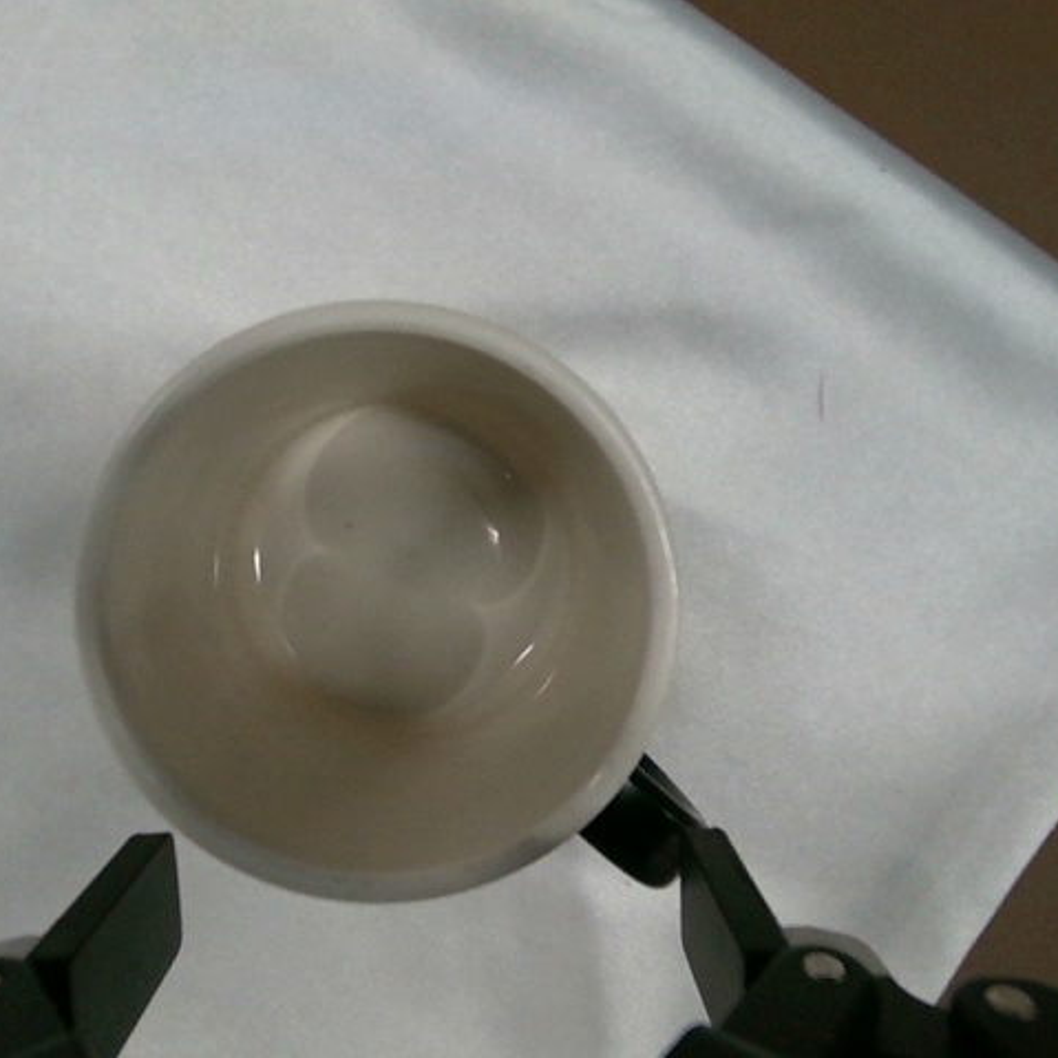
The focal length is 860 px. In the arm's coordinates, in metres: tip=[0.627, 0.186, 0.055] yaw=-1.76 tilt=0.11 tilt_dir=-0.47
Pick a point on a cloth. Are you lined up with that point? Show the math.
Cloth: pixel (915, 445)
Going straight down, the gripper lands at: (433, 807)
Gap right in the picture ~ 0.124 m
Gap up in the picture ~ 0.080 m
Picture right, in the arm's axes = (cos(yaw), sin(yaw)) = (cos(-1.76), sin(-1.76)) = (-0.188, -0.982)
Picture up, in the arm's axes = (-sin(yaw), cos(yaw)) = (0.982, -0.188)
Move = gap right * picture right + gap up * picture up = 0.124 * (-0.188, -0.982) + 0.080 * (0.982, -0.188) = (0.055, -0.137) m
New position = tip + move = (0.627, 0.186) + (0.055, -0.137) = (0.682, 0.049) m
Length of the move = sqrt(0.055**2 + (-0.137)**2) = 0.148 m
Lined up (within 0.02 m)? 0.148 >= 0.02, so no
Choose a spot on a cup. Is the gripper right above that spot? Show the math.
Cup: pixel (381, 593)
Going straight down, the gripper lands at: (433, 807)
Gap right in the picture ~ -0.013 m
Gap up in the picture ~ 0.044 m
Picture right, in the arm's axes = (cos(yaw), sin(yaw)) = (cos(-1.76), sin(-1.76)) = (-0.188, -0.982)
Picture up, in the arm's axes = (-sin(yaw), cos(yaw)) = (0.982, -0.188)
Move = gap right * picture right + gap up * picture up = -0.013 * (-0.188, -0.982) + 0.044 * (0.982, -0.188) = (0.046, 0.004) m
New position = tip + move = (0.627, 0.186) + (0.046, 0.004) = (0.673, 0.190) m
Length of the move = sqrt(0.046**2 + 0.004**2) = 0.046 m
Lined up (within 0.02 m)? 0.046 >= 0.02, so no
